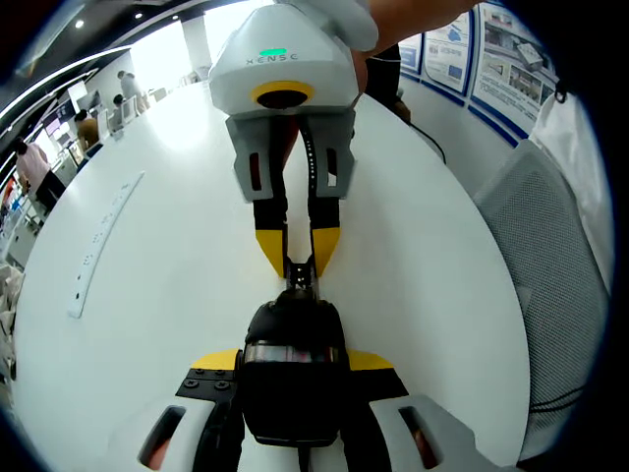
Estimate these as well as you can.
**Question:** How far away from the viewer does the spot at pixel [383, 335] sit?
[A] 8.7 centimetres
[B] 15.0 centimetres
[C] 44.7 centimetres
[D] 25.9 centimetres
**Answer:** B

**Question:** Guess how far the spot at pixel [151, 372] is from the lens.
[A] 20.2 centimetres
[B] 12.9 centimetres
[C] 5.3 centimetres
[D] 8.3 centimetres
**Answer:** B

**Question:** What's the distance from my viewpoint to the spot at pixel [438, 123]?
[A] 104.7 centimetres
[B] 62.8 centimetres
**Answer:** A

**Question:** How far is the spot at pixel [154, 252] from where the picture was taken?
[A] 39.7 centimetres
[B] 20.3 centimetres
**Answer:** B

